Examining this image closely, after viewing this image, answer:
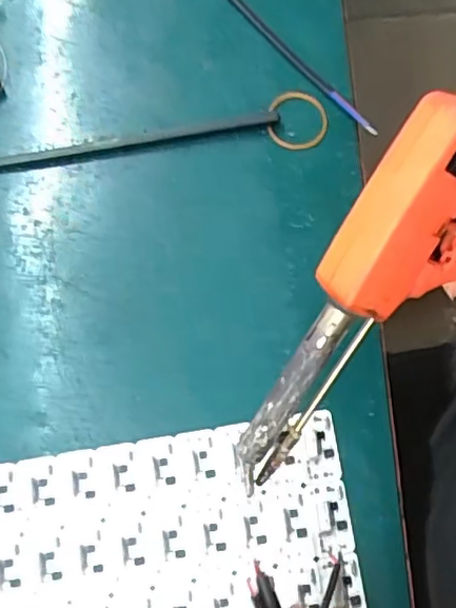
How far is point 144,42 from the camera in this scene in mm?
374

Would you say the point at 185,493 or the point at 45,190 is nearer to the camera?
the point at 185,493

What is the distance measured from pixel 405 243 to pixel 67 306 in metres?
0.187

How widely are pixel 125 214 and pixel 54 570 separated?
0.603 ft

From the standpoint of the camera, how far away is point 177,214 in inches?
13.73

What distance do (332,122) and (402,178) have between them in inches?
5.67

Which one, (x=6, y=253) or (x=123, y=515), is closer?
(x=123, y=515)

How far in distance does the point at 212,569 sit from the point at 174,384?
0.303 feet

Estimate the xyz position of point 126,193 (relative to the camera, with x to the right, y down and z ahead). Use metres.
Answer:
(-0.053, -0.058, 0.353)

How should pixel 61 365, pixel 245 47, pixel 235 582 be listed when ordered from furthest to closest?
pixel 245 47
pixel 61 365
pixel 235 582

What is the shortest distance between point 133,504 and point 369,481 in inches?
4.60

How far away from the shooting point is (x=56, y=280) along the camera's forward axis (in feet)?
1.127

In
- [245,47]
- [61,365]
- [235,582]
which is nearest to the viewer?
[235,582]

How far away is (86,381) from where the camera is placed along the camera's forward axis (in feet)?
1.074

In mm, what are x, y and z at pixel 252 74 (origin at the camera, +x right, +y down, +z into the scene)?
(15, -127, 364)

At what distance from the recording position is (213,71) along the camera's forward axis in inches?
14.52

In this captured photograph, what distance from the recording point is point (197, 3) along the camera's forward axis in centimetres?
37.8

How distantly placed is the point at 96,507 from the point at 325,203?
19.6cm

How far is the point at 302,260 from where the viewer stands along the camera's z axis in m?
0.335

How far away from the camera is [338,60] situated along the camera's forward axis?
1.178 ft

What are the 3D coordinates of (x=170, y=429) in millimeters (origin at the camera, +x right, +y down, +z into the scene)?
(-28, 63, 315)

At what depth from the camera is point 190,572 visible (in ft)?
0.972

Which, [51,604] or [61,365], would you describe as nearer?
[51,604]
